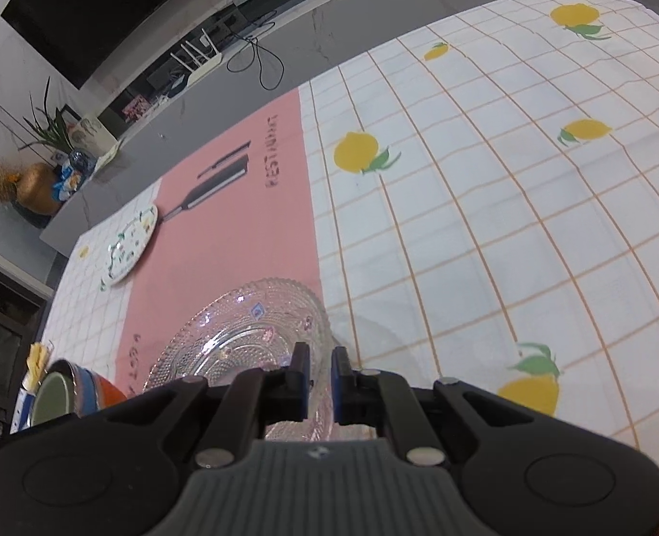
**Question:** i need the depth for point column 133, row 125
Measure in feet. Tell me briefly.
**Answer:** From the viewpoint of this photo, point column 133, row 125 is 5.1 ft away.

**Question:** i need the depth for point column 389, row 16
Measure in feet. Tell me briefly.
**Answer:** From the viewpoint of this photo, point column 389, row 16 is 3.8 ft away.

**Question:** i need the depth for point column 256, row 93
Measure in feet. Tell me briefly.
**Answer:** From the viewpoint of this photo, point column 256, row 93 is 4.5 ft away.

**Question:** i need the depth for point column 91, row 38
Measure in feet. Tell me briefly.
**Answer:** From the viewpoint of this photo, point column 91, row 38 is 3.7 ft away.

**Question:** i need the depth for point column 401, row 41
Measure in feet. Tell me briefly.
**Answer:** From the viewpoint of this photo, point column 401, row 41 is 1.4 ft away.

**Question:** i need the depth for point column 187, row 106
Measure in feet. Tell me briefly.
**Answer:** From the viewpoint of this photo, point column 187, row 106 is 4.5 ft away.

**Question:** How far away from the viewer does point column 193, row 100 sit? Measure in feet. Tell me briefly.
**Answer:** Point column 193, row 100 is at a depth of 4.5 ft.

